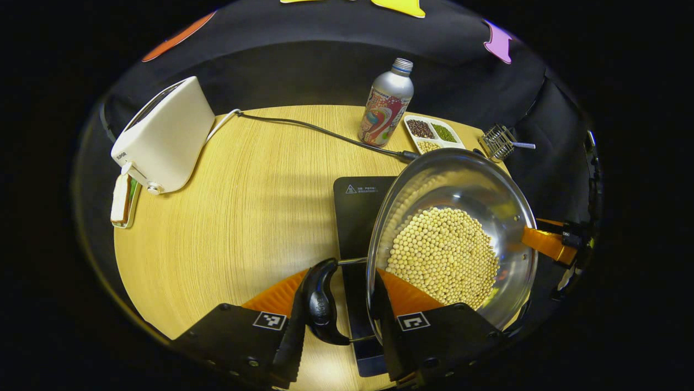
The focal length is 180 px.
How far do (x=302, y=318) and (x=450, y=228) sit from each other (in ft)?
0.650

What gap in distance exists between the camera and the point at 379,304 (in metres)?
0.092

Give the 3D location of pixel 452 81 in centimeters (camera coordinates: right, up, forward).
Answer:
(31.9, 39.6, 35.5)

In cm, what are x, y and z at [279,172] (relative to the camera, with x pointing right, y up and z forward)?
(-10.5, 4.1, 26.0)

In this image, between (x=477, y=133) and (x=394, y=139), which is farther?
(x=477, y=133)

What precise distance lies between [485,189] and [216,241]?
1.241 feet

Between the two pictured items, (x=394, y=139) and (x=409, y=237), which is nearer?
(x=409, y=237)

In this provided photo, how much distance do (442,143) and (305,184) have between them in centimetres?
29.4

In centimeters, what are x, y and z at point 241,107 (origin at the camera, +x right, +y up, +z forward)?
(-26.7, 25.5, 34.1)

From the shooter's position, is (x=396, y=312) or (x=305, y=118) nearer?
(x=396, y=312)

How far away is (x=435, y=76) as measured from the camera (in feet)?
1.137

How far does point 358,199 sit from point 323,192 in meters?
0.074

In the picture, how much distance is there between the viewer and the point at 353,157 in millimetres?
294

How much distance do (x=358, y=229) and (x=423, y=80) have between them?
1.616 ft

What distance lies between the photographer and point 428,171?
0.513ft

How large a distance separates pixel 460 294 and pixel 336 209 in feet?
0.651

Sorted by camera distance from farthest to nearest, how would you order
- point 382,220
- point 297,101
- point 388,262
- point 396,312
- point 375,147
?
point 297,101 > point 375,147 > point 388,262 > point 382,220 > point 396,312

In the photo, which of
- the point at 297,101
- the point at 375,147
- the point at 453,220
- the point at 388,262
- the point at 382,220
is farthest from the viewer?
the point at 297,101

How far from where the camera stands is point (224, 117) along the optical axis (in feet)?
0.951

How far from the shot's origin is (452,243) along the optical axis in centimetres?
18.3

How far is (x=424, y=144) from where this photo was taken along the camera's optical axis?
314mm

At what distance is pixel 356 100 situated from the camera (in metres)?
0.396

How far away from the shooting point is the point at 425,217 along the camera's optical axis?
7.69 inches
